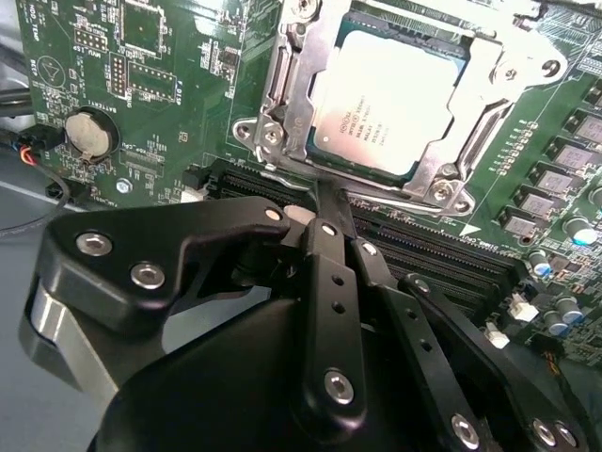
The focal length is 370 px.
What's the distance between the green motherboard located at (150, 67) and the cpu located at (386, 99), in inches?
~3.7 in
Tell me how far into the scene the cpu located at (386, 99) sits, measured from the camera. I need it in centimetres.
~12.9 cm
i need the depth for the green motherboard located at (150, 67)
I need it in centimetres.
~14.6 cm
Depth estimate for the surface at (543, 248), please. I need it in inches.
~6.2 in
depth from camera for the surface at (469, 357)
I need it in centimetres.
~9.7 cm
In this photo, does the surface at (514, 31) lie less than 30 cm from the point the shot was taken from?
Yes
